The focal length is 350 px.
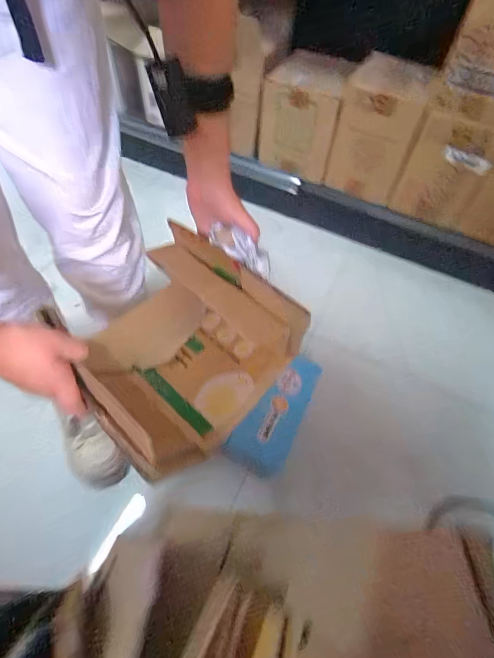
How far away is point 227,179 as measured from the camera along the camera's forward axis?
17.29 inches

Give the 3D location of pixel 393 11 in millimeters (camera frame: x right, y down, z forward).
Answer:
(354, -771, 795)

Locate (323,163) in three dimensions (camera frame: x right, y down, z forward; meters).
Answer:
(0.229, -0.492, 1.011)

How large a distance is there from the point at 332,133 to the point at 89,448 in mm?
983

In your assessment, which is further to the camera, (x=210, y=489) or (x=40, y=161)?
(x=210, y=489)

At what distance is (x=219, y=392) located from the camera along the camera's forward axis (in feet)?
1.559

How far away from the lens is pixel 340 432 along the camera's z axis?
41.99 inches

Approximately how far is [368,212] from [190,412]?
0.884 m

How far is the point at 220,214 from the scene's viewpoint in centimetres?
45.8

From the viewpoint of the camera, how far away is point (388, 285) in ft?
3.515

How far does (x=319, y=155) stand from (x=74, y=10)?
78.0 cm

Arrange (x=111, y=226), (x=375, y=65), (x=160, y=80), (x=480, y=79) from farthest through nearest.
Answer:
1. (x=375, y=65)
2. (x=480, y=79)
3. (x=111, y=226)
4. (x=160, y=80)

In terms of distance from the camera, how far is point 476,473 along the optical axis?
79.5cm

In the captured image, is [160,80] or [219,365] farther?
[219,365]

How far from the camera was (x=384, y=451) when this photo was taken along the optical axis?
96.9 centimetres

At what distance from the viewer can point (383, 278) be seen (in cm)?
107.9

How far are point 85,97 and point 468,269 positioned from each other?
3.608 feet

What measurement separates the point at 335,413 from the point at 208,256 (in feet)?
2.507

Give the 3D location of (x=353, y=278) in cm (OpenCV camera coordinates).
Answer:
(33.6, -15.9, 108.6)

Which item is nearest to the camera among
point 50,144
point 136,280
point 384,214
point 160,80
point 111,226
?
point 160,80

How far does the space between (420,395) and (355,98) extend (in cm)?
80.6

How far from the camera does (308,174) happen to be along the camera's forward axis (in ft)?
3.408

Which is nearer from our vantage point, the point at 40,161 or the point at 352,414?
the point at 40,161
